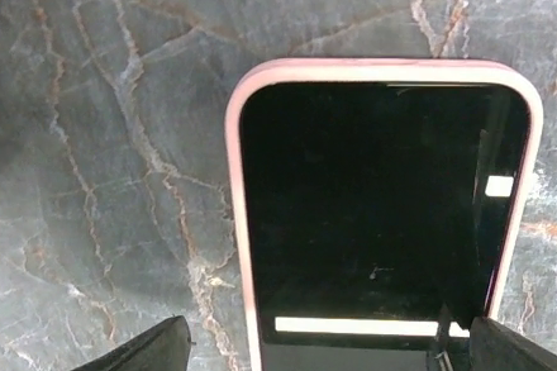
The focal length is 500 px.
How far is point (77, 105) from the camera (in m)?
0.124
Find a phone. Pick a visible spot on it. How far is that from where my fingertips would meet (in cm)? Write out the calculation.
Where the fingertips would meet: at (329, 326), depth ~ 14.9 cm
Phone: at (381, 172), depth ~ 12.4 cm
Ahead = object depth - fingertip depth = 12.4 - 14.9 = -2.5 cm
Right of the fingertips ~ 1.3 cm
Down from the fingertips ~ -4.2 cm
Total distance = sqrt(ahead**2 + right**2 + down**2) = sqrt((-2.5)**2 + 1.3**2 + (-4.2)**2) = 5.1 cm
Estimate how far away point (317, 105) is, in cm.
11.3
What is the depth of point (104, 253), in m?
0.148
